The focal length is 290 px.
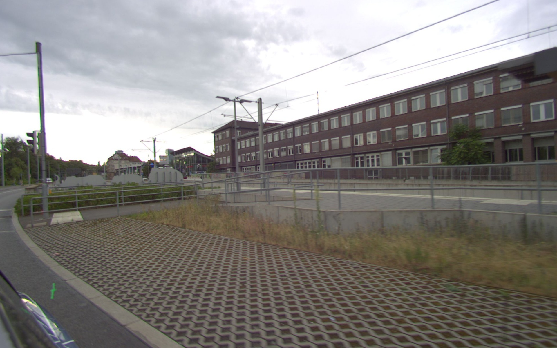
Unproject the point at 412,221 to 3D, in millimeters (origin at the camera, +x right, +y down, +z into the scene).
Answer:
(2857, 974, 5953)

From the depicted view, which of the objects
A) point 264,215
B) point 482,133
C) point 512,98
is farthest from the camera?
point 482,133

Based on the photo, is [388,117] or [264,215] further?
[388,117]

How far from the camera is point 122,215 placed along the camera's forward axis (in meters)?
11.0

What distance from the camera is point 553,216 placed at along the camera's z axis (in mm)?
4883

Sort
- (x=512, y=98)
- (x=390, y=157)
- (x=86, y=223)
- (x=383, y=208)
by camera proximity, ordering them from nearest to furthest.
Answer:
(x=383, y=208), (x=86, y=223), (x=512, y=98), (x=390, y=157)

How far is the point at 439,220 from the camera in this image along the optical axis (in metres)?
5.89

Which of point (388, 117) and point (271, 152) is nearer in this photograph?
point (388, 117)

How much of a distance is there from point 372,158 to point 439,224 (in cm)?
4428

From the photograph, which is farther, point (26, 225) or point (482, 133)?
point (482, 133)

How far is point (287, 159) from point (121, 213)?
55.7 m

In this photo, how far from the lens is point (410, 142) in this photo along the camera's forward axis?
140 feet

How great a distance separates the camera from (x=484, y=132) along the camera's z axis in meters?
35.1

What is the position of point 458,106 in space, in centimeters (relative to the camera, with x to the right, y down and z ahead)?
(2377, -832, 3728)

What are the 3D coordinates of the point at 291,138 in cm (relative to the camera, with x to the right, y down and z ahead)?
(392, -757, 6495)

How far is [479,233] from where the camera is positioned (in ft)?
18.5

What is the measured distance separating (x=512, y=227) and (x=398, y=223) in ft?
6.27

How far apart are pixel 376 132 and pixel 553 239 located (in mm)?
44818

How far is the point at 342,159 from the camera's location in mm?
53172

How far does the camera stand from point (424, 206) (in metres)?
6.70

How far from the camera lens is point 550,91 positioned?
3029cm

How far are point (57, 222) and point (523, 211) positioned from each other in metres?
12.9

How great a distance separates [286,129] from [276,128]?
310 centimetres
